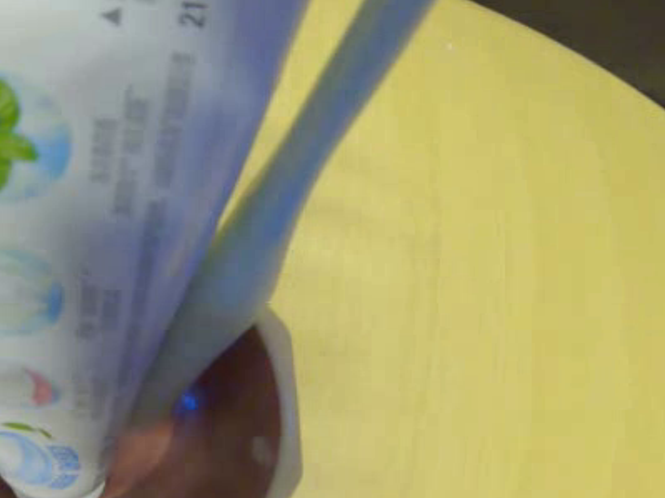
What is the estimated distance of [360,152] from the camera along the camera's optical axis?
0.855ft

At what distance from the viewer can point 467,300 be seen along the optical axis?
0.834 feet

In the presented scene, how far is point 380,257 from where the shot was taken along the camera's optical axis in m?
0.240

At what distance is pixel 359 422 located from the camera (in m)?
0.206

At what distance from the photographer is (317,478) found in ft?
0.626

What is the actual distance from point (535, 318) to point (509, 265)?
0.033m

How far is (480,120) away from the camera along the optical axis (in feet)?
1.029

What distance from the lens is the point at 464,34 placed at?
1.159 ft

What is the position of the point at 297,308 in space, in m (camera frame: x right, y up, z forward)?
(-0.014, -0.026, 0.214)

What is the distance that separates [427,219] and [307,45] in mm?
121

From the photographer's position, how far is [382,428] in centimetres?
21.0

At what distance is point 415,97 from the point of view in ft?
0.975

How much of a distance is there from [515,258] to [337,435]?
0.479 ft

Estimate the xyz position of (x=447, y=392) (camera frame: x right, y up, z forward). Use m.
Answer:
(0.054, -0.064, 0.231)

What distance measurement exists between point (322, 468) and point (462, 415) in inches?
2.88

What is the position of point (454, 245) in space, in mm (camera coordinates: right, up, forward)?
(60, 4, 263)
